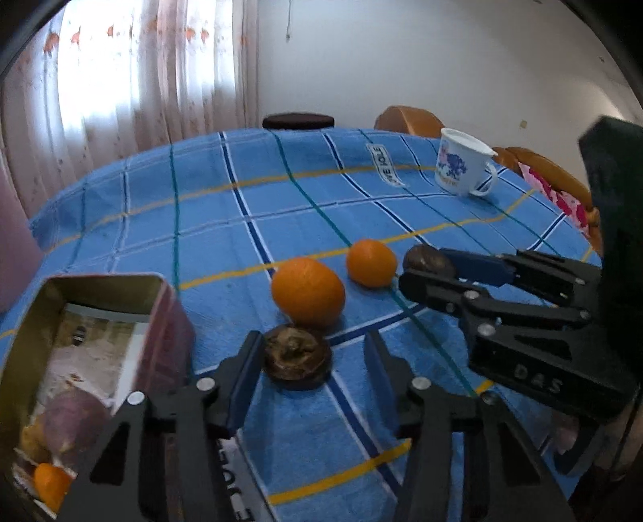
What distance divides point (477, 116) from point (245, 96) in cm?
230.3

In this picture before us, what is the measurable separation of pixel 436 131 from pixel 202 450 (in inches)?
58.89

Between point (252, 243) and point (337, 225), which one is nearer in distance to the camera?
point (252, 243)

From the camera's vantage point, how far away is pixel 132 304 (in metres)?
0.141

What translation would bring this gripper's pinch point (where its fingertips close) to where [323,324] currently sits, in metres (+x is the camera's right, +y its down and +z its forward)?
(0.006, -0.005, 0.016)

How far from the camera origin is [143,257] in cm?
19.9

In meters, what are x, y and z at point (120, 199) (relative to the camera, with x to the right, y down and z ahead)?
(-0.267, -0.103, 0.248)

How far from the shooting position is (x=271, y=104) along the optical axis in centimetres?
199.0

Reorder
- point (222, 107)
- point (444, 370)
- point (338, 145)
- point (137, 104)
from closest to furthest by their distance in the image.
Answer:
point (444, 370)
point (338, 145)
point (137, 104)
point (222, 107)

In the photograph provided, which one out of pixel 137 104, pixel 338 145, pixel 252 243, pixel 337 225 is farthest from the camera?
pixel 137 104

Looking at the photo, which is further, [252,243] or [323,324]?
[252,243]

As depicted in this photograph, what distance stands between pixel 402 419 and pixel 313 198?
26.2cm

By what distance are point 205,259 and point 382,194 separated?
0.235m

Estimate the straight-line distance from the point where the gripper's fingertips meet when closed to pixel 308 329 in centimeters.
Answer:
1.0

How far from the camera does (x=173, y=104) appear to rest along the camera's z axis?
966 millimetres

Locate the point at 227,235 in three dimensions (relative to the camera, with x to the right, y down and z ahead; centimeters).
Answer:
(-8.4, -3.7, 22.5)

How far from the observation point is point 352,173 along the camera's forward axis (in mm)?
340

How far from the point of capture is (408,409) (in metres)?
0.065

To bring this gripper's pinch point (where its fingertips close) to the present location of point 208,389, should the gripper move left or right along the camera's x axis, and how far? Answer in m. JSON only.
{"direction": "left", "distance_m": 0.035}

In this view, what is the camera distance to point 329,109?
6.553 ft

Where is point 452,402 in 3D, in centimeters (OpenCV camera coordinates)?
(4.8, 4.4, 6.7)

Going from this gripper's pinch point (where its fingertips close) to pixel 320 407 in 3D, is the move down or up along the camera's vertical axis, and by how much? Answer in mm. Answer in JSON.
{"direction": "down", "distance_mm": 38}

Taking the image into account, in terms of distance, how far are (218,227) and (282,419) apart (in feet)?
0.630

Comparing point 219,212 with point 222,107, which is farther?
point 222,107

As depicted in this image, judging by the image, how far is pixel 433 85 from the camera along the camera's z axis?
1634 millimetres

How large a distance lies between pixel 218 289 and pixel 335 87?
2.462 m

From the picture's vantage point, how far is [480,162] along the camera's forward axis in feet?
0.959
